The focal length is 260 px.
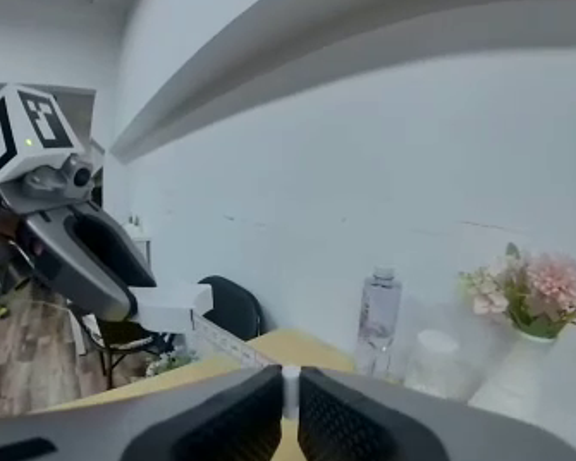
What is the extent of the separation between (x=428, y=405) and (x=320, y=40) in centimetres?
70.5

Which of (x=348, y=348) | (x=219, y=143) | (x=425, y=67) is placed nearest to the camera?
(x=425, y=67)

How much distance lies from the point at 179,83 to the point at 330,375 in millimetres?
1110

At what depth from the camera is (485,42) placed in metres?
0.302

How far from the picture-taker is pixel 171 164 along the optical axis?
50.95 inches

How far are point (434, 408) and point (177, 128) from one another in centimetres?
143.1

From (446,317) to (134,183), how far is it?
7.542 ft

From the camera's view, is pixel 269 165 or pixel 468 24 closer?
pixel 468 24

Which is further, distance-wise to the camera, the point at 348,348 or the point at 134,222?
the point at 134,222

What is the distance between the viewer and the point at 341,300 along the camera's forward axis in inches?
21.08

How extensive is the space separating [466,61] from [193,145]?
1.022m

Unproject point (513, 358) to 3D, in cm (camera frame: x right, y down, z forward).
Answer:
(26.6, 14.9, 22.5)

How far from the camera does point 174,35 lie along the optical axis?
838 mm

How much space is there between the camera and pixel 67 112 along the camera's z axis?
6.817 ft

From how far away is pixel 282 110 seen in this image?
65.3cm

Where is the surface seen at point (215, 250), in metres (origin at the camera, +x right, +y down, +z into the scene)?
(-0.268, 0.072, 0.940)

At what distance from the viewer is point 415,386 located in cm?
31.2

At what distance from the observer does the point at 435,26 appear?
35.7cm

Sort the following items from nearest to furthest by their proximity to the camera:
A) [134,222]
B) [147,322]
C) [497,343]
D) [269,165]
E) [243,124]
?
[147,322] → [497,343] → [269,165] → [243,124] → [134,222]

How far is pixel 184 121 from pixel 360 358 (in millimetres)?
1224

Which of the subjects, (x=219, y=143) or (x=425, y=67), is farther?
(x=219, y=143)

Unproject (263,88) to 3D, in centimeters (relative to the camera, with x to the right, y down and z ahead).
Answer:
(-7.2, -41.4, 70.8)

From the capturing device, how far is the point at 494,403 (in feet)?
0.742
